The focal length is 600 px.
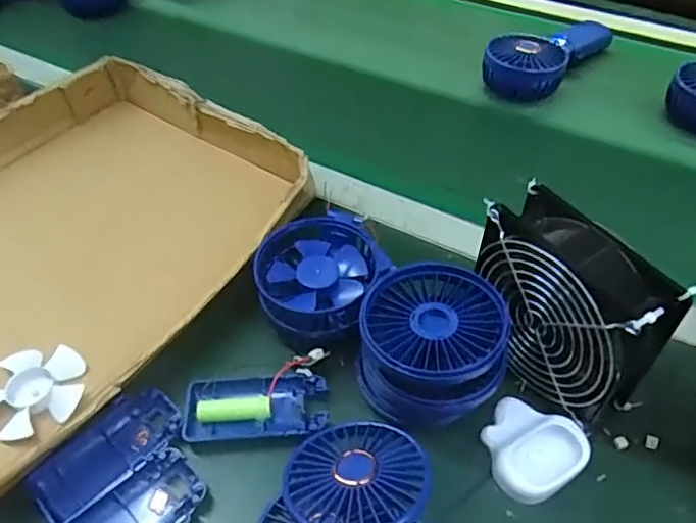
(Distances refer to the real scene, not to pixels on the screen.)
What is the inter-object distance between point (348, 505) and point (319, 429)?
0.061m

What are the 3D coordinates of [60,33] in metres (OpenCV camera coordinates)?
(-0.406, -0.322, 0.846)

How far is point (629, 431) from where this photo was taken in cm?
39.3

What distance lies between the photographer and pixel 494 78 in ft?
2.117

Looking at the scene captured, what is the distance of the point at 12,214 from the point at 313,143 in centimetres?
35.2

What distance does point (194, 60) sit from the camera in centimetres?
80.0

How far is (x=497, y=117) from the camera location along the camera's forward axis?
0.657m

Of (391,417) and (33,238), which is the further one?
(33,238)

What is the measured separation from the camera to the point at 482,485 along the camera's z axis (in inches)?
14.71

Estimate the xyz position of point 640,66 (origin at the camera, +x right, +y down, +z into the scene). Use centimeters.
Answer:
(33.6, -22.3, 68.9)

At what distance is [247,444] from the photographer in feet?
1.297

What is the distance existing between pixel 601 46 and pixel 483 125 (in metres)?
0.178

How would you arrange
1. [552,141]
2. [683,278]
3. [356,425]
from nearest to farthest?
[356,425]
[683,278]
[552,141]

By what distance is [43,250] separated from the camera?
2.161ft

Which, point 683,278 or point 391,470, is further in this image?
point 683,278

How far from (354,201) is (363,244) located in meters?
0.094

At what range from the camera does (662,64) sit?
68.6 cm

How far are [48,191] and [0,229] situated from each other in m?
0.062

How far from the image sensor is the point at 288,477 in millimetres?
358

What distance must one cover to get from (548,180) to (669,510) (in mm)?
352

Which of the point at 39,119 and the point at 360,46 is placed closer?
the point at 39,119

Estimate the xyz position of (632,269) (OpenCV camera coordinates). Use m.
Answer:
(0.163, 0.004, 0.343)

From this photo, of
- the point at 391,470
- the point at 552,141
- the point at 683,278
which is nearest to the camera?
the point at 391,470
